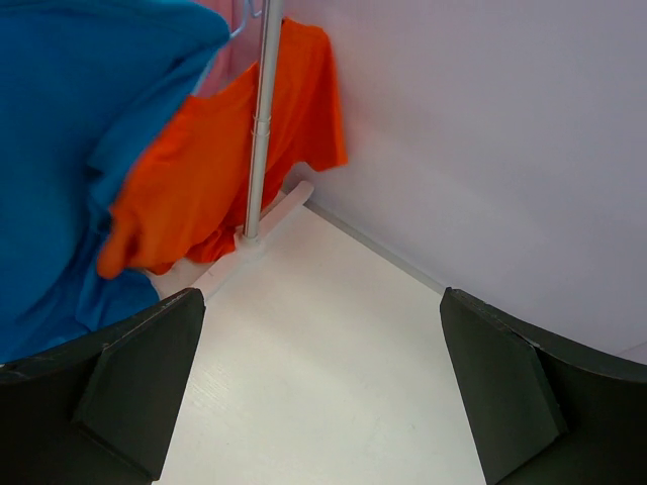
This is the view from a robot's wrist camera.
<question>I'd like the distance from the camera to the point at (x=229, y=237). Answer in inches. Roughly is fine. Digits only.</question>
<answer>26</answer>
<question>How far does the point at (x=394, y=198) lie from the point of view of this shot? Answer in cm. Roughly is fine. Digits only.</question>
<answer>70</answer>
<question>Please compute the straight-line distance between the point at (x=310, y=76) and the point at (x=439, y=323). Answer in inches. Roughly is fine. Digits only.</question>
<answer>18</answer>
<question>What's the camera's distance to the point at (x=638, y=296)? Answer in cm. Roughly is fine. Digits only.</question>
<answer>56</answer>
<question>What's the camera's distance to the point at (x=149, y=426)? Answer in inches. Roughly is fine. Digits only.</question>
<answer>4</answer>
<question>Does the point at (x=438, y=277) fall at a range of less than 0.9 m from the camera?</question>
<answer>yes</answer>
